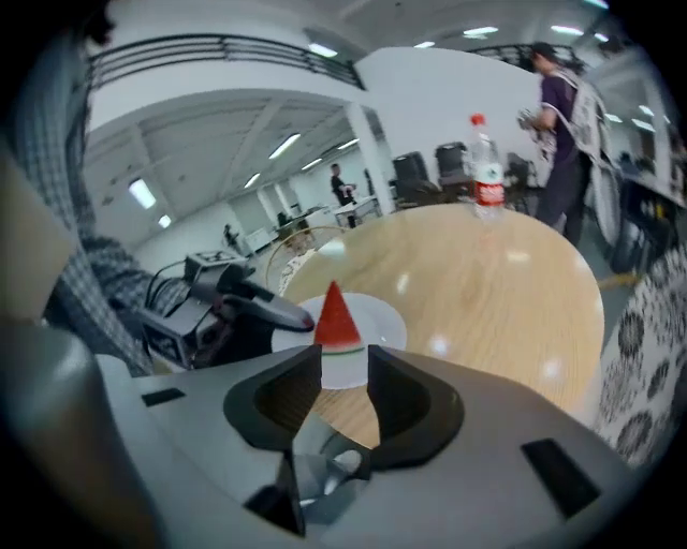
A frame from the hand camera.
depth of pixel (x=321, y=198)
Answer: 477.8 cm
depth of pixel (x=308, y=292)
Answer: 29.3 cm
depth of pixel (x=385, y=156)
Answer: 346.1 cm
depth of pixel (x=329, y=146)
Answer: 405.2 cm
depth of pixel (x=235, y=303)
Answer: 15.1 cm
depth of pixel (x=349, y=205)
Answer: 257.3 cm
